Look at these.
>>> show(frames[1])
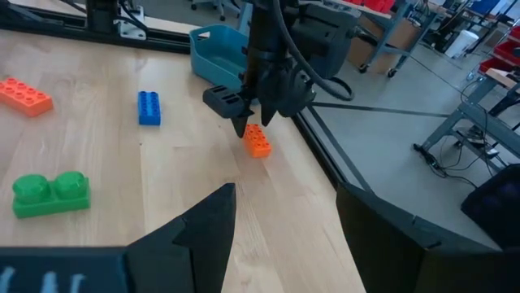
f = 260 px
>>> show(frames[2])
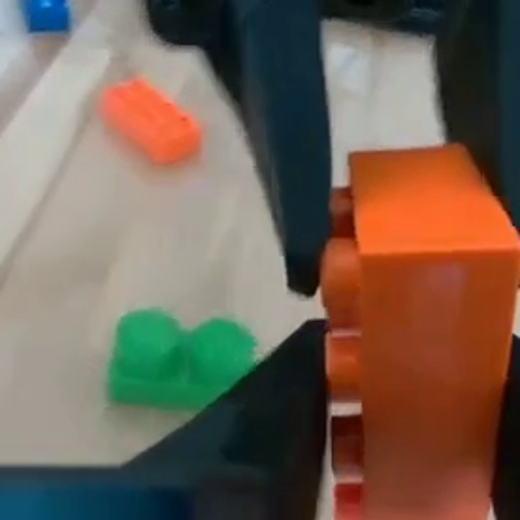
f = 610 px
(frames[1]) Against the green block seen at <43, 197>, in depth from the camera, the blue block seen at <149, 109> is farther.
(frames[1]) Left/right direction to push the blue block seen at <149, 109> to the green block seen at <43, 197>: left.
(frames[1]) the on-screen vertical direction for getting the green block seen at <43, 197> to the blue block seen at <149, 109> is up
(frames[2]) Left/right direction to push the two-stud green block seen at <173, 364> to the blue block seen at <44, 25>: left.
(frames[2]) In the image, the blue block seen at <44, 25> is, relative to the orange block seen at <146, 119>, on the left.
